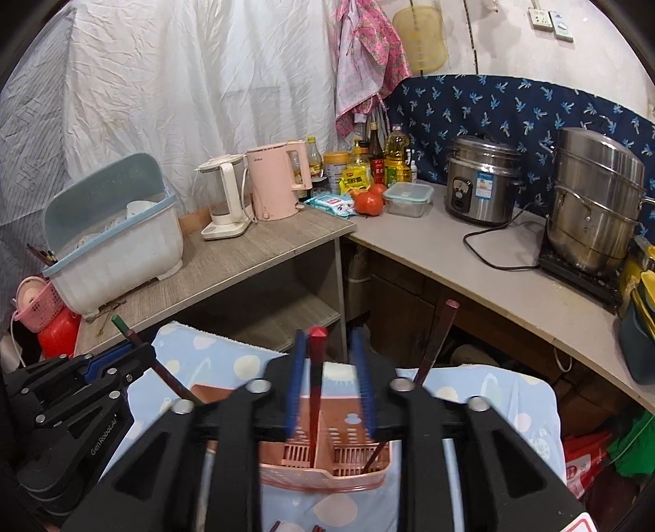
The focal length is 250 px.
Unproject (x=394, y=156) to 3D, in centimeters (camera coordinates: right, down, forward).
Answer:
(25.0, -45.2, 86.9)

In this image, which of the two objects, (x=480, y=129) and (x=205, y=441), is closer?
(x=205, y=441)

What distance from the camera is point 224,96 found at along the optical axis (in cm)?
64.1

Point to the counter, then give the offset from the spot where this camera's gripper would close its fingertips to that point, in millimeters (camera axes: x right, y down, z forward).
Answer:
(470,262), offset (333, -68, 402)

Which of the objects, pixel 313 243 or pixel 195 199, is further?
pixel 195 199

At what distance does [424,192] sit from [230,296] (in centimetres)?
84.0

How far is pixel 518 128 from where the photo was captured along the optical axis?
598 mm

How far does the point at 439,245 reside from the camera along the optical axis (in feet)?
1.985

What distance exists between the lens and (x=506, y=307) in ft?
1.309

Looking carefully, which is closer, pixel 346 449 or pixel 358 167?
pixel 346 449

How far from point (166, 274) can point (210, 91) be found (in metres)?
0.582

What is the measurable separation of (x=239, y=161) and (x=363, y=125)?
65.0 centimetres

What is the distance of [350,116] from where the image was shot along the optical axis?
3.174ft

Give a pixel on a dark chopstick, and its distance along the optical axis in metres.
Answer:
(440, 339), 0.135 metres

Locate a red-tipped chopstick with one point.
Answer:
(316, 359)

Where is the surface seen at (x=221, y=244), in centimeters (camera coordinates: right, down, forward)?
(-30.0, -8.7, 66.1)

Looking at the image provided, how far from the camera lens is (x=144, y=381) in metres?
0.345

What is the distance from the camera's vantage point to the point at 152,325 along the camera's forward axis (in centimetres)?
44.4

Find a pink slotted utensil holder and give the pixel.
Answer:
[328,458]

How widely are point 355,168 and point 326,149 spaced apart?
0.735 feet

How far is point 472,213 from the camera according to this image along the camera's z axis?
66.4 cm
